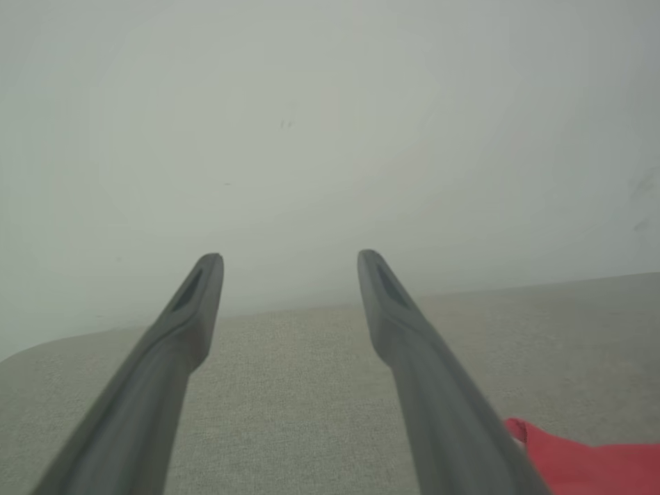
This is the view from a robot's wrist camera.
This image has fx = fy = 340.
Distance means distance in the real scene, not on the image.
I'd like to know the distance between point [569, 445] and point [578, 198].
roughly 599 millimetres
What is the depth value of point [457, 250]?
roughly 687 millimetres
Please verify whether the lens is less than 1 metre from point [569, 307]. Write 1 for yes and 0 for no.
1
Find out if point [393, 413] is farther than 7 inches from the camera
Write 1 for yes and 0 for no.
1
